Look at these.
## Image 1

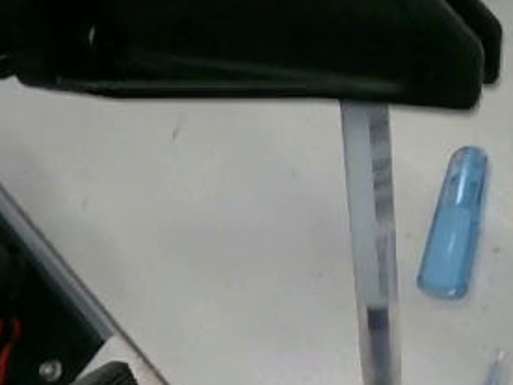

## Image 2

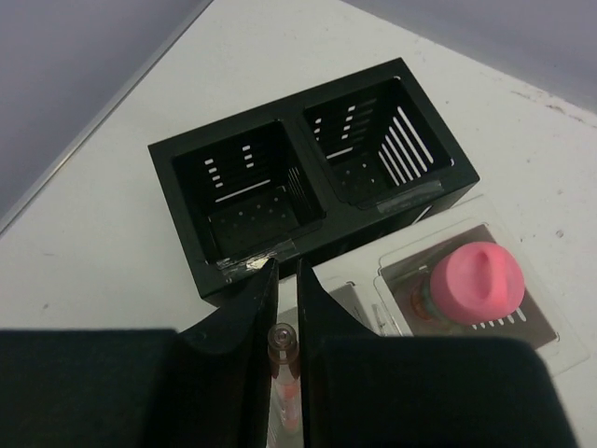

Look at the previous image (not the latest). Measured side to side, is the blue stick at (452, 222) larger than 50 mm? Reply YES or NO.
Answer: NO.
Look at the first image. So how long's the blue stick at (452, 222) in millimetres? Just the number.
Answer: 87
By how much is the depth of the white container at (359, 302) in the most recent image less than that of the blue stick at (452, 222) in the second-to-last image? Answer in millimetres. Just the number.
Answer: 191
